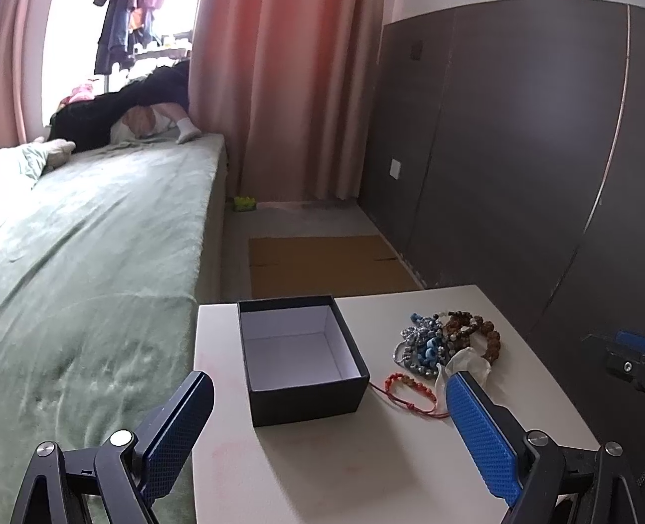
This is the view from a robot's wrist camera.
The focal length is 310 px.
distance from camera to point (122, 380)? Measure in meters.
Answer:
0.256
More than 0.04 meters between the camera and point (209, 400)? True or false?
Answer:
True.
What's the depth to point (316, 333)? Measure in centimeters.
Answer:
35.5
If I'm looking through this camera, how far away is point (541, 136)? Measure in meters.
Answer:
0.633
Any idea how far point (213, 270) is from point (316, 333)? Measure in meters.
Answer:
0.425
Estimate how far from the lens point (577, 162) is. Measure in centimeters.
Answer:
52.9
